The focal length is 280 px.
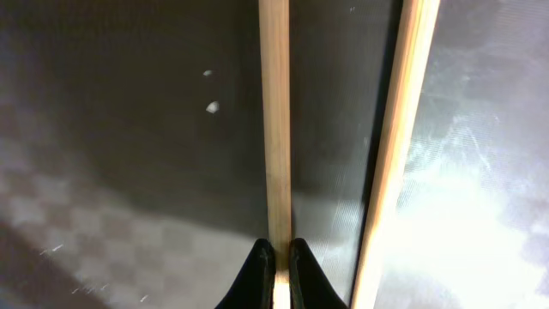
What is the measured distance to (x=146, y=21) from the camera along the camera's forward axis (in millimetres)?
77

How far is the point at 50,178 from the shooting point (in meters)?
0.103

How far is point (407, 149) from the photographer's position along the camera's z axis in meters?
0.083

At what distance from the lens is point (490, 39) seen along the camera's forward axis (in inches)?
2.75

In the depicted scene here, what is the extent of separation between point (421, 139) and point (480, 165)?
0.020 metres

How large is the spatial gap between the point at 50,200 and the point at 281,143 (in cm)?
9.4

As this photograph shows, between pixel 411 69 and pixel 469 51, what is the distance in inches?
0.60

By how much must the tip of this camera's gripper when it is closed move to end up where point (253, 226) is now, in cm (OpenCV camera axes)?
(-0.7, -0.8, 0.6)

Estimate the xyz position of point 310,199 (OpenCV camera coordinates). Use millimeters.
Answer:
(12, 15, 94)

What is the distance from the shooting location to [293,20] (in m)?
0.073

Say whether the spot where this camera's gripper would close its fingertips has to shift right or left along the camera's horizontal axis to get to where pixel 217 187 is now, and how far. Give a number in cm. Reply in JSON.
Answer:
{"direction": "left", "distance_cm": 1.9}

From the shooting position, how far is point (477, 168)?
84 mm

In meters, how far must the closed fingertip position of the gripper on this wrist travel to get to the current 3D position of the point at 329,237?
0.021

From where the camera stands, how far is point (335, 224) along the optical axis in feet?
0.320

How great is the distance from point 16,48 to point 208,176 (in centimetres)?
6.9

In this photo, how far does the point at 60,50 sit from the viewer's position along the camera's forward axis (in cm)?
8.3

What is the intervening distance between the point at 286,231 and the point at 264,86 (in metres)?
0.051

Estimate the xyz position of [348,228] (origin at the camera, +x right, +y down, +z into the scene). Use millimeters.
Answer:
(25, 26, 98)

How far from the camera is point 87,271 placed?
4.76 inches

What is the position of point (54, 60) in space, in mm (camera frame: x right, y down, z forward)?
(-68, -29, 84)

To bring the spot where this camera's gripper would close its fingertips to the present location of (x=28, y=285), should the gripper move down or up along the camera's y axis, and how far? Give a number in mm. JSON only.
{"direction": "down", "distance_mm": 26}

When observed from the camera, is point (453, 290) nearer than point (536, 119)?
No

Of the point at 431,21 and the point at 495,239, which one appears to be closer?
the point at 431,21
